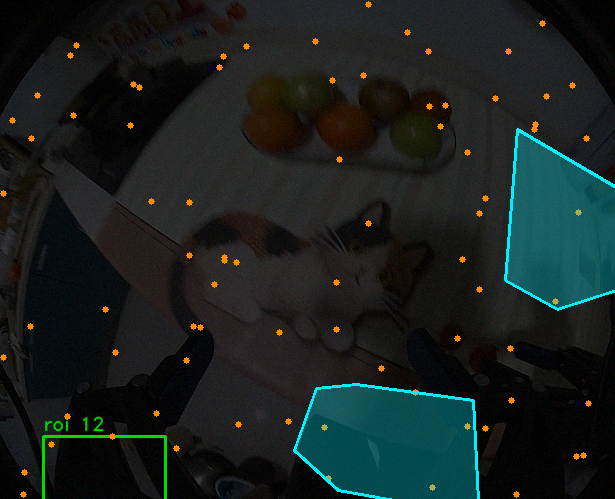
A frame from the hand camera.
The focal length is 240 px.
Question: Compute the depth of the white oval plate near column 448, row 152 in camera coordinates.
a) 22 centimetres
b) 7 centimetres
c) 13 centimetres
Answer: a

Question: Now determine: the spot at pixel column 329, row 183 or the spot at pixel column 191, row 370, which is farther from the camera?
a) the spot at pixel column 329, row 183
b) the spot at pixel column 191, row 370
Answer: a

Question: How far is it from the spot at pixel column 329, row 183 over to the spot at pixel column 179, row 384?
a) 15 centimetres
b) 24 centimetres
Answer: b

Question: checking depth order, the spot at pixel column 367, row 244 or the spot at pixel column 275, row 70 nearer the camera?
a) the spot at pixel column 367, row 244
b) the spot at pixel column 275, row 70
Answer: a

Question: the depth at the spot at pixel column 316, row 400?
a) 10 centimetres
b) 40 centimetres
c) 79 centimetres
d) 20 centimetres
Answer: d

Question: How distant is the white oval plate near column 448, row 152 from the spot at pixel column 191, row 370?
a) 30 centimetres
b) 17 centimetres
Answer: a

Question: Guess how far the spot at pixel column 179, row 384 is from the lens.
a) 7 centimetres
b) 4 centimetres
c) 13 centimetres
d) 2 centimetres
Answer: a

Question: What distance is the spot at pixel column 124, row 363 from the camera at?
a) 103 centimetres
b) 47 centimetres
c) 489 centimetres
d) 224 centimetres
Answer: a

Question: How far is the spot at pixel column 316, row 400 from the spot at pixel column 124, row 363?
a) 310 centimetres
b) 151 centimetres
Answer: b

